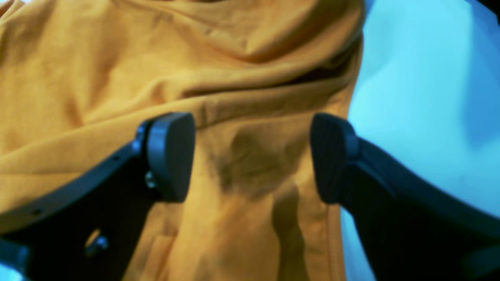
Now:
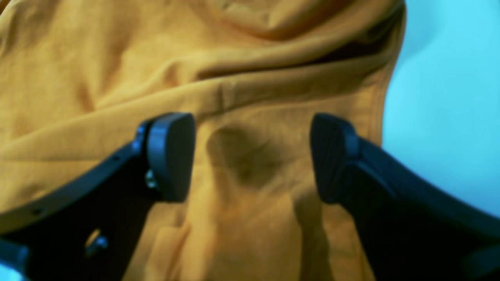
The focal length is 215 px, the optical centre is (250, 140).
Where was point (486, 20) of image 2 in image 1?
[429, 49]
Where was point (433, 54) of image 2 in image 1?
[386, 77]
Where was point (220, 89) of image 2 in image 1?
[203, 106]
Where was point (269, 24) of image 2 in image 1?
[247, 50]
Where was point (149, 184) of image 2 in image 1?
on the gripper
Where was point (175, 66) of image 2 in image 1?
[161, 85]
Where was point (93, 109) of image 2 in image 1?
[82, 124]
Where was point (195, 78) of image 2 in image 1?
[180, 96]
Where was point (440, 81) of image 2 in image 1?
[392, 100]
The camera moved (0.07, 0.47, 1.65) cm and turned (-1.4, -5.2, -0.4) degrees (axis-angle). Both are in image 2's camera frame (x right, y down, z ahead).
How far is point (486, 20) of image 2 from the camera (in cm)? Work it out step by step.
Match in image 1: (429, 49)
Lens distortion: too large to triangulate
Depth by eye ≈ 15.3 cm
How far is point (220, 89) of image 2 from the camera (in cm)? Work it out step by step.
Match in image 1: (203, 106)
Lens distortion: small
Without the rotation = (203, 106) rotated by (1.4, 5.2, 0.4) degrees = (223, 101)
Shift in y = 101 − 89 = 12 px
Pixels from centre = 101 − 140 = -39 px
Depth = (focal length × move down − pixels from centre × move ahead) / shift = (215 × 0.47 − (-39) × 1.65) / 12 = (101.05 − (-64.35)) / 12 = 165.4 / 12 = 13.8 cm
